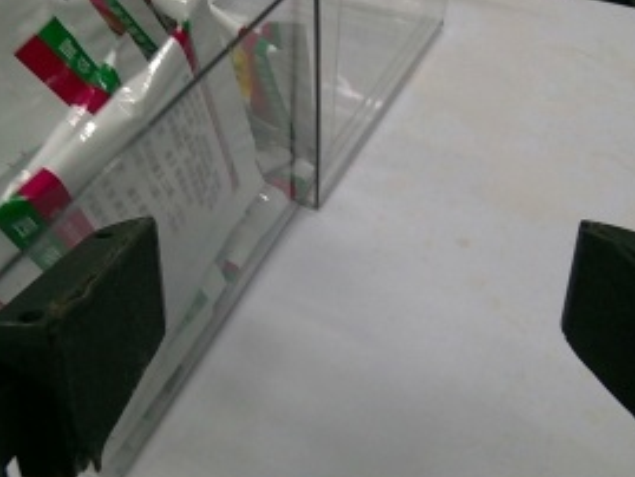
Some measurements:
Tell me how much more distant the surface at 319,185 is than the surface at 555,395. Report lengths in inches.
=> around 1.7 inches
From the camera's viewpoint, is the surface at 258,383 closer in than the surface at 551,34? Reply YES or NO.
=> YES
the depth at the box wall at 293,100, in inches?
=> around 6.9 inches
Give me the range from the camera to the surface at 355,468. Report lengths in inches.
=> around 6.5 inches
